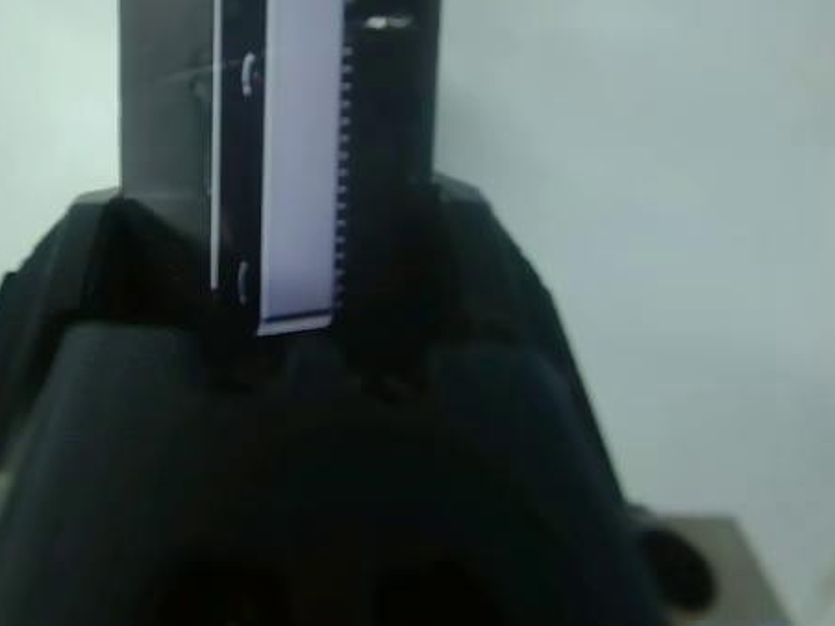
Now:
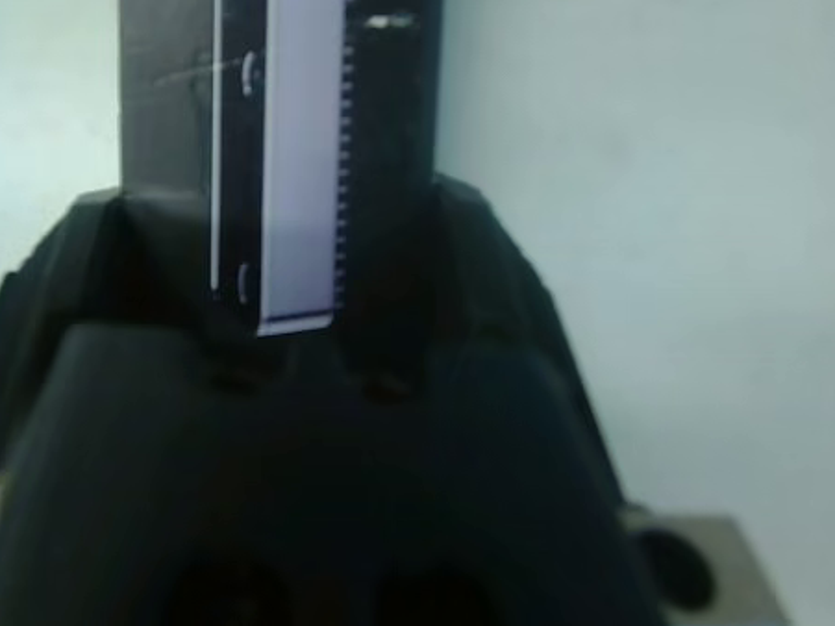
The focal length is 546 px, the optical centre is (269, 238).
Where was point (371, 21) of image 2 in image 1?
moved
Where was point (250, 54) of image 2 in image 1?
moved
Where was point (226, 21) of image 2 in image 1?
moved
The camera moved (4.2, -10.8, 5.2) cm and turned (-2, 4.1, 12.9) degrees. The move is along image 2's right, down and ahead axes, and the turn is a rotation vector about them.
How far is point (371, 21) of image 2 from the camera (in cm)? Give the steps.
Match in image 1: it moved, so can't triangulate
Estimated depth ~ 8.7 cm
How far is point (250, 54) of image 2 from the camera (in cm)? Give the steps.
Match in image 1: it moved, so can't triangulate
Estimated depth ~ 8.4 cm
